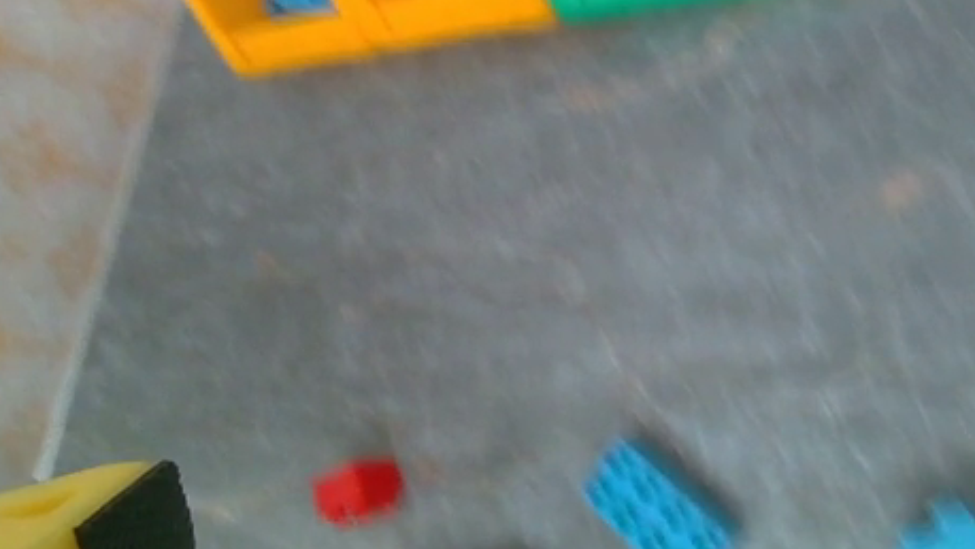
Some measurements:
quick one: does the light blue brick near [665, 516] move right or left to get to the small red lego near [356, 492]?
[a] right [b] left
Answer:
[b]
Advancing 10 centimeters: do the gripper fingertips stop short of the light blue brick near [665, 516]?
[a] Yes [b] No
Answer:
[a]
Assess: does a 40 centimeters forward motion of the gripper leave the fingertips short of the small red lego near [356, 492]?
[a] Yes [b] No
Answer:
[b]
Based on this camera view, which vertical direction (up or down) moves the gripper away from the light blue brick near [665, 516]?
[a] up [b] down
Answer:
[a]
